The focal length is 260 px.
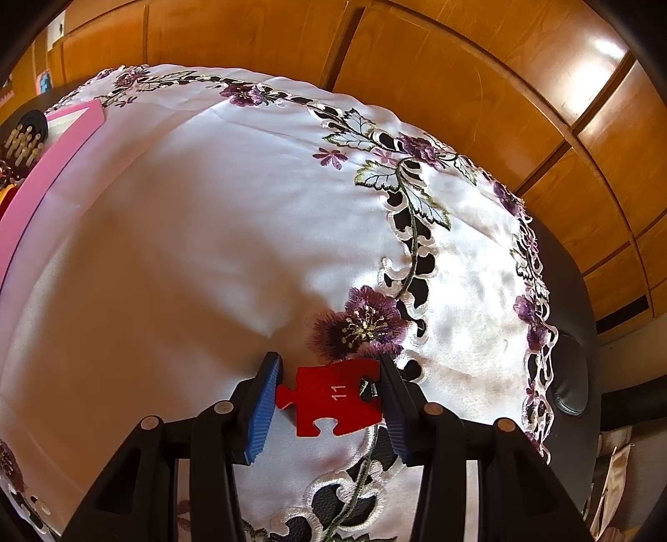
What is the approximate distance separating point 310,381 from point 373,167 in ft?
0.613

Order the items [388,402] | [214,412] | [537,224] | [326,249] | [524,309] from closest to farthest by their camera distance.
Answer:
[214,412] → [388,402] → [326,249] → [524,309] → [537,224]

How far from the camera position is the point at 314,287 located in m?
0.144

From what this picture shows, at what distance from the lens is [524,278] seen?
218mm

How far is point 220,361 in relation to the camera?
0.113 meters

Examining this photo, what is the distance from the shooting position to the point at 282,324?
0.130 metres

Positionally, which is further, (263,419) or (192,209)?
(192,209)

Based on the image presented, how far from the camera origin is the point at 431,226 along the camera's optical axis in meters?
0.199

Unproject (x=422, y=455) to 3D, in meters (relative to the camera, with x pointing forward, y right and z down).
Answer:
(0.065, 0.030, 0.051)

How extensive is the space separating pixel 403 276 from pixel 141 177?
0.203 metres

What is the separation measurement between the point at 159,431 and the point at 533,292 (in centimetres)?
32.3

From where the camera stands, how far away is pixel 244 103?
8.01 inches

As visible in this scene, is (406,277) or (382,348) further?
(406,277)

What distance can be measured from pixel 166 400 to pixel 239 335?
0.050m

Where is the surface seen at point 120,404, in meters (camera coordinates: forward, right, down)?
(0.086, -0.101, 0.055)

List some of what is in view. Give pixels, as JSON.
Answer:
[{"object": "tray", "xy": [63, 150]}]

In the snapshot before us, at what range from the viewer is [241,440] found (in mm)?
67

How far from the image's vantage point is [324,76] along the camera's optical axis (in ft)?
0.952
